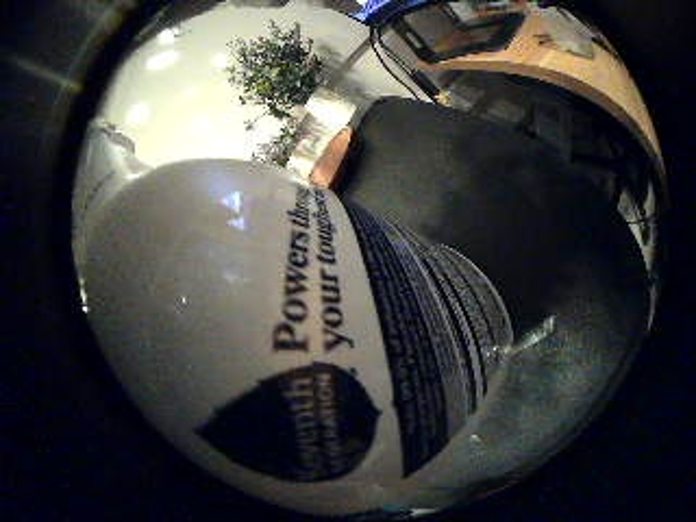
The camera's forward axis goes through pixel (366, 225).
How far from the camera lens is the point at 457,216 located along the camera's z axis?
12.9 cm

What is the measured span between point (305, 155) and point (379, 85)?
1.149 feet

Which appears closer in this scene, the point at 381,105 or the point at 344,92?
the point at 381,105

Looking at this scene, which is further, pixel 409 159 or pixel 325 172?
pixel 325 172

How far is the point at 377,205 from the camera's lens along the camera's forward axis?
0.222 metres

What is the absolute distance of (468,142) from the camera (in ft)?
0.473

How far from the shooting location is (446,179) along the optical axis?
0.151 metres

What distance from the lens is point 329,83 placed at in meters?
0.419

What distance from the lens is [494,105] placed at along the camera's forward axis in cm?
50.9

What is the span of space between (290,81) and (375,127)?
244 millimetres

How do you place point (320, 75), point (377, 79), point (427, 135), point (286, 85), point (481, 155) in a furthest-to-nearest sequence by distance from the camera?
point (377, 79) > point (320, 75) > point (286, 85) > point (427, 135) > point (481, 155)

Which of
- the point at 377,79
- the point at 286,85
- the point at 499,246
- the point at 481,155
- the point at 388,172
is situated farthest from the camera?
the point at 377,79

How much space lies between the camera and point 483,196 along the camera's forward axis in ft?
0.381

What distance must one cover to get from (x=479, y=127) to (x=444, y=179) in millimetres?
73

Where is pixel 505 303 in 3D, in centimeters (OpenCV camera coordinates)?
(8.6, 5.2, 7.8)

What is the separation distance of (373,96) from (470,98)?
16.10 inches

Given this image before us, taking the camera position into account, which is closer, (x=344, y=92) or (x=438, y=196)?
(x=438, y=196)

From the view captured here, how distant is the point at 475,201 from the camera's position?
0.398 ft

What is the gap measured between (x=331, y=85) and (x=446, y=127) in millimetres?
468

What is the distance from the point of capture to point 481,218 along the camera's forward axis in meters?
0.112

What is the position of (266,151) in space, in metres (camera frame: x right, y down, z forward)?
(-0.334, -0.225, 0.439)

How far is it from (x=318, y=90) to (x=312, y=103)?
0.041m

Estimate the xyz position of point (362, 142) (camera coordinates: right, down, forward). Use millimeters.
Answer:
(-22, -191, 370)
